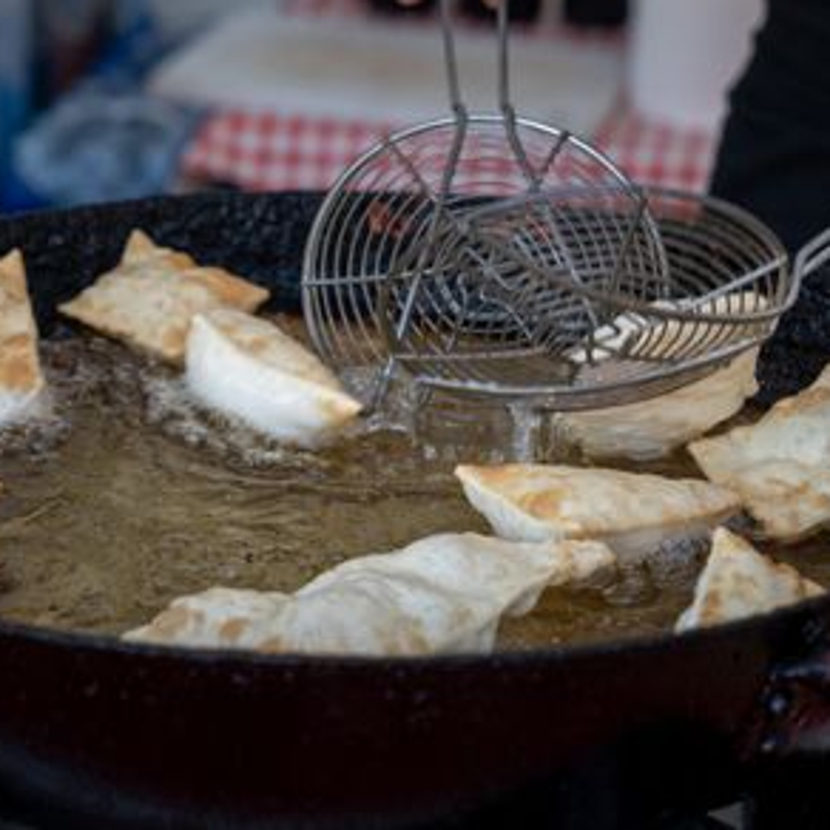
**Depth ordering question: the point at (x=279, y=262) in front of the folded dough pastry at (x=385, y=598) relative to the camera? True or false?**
False

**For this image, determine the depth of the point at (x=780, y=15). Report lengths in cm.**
Approximately 148.8 cm

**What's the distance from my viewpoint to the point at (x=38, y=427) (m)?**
Approximately 1.220 m

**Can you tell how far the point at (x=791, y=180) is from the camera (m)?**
Approximately 1.489 m

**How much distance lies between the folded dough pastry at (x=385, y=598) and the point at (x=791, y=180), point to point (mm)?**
Approximately 512 mm

